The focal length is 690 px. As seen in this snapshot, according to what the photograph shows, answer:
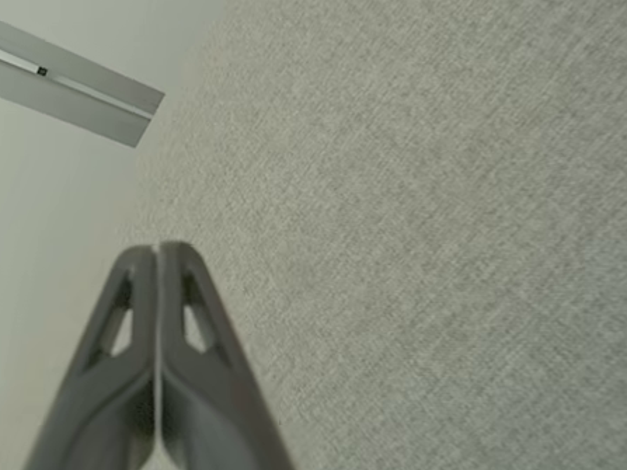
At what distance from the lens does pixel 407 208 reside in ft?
0.730

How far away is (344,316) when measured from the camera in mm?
228

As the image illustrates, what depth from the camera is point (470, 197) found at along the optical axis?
206 millimetres

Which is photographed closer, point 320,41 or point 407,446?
point 407,446

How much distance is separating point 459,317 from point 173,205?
19.7cm

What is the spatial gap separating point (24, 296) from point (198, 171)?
0.631m

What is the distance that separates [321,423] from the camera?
0.731 ft

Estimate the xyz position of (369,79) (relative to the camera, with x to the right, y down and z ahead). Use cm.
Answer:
(1.9, -5.6, 25.7)

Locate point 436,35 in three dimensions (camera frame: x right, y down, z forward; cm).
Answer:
(3.9, -6.5, 23.8)

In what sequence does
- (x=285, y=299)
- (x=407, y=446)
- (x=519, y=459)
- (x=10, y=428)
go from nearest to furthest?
(x=519, y=459)
(x=407, y=446)
(x=285, y=299)
(x=10, y=428)

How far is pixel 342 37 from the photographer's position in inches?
10.99

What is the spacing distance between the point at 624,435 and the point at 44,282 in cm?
82.0

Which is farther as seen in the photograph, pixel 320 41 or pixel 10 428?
pixel 10 428

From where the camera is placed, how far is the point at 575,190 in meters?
0.184

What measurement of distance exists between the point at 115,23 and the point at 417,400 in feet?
2.064

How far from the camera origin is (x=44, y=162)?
77.6 cm

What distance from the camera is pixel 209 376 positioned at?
0.079 metres

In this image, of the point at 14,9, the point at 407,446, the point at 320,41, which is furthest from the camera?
the point at 14,9

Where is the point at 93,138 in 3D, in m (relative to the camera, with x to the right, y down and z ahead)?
(-0.255, -0.114, 0.781)

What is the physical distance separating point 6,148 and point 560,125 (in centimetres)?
69.6

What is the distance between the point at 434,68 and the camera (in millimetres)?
234

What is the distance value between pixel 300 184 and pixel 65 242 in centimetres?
65.2

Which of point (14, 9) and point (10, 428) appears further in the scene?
point (14, 9)
